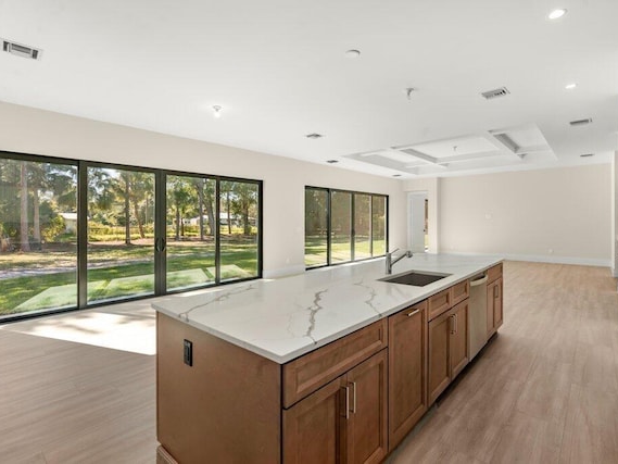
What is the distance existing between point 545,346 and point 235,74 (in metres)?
4.08

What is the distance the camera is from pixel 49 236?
4435mm

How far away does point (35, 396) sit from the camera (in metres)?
2.46

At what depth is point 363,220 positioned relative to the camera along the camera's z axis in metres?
9.80

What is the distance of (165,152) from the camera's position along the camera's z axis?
17.9ft

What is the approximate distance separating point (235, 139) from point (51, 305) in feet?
11.8

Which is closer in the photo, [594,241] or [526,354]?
[526,354]

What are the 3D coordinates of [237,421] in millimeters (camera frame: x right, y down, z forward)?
(-267, 707, 1255)

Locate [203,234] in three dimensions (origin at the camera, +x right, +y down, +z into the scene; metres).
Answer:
(-1.87, 0.04, 5.98)

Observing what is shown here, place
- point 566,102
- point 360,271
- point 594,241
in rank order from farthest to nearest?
point 594,241, point 566,102, point 360,271

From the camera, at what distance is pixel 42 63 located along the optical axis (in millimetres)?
3082

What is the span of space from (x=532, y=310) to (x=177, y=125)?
18.7 ft

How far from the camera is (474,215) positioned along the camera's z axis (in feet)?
33.6

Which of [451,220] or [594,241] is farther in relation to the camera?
[451,220]

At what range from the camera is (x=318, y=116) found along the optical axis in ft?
15.0

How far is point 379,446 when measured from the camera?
5.08 feet

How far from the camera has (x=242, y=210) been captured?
6.64 metres

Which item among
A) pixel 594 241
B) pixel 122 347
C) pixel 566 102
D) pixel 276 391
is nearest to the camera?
pixel 276 391

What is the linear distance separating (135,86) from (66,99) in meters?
1.04

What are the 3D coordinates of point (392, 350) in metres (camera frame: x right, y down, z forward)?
(0.41, 0.58, 1.62)

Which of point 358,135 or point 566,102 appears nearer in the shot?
point 566,102

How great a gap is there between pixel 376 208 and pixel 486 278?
25.1ft

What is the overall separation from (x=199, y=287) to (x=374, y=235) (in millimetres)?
5967
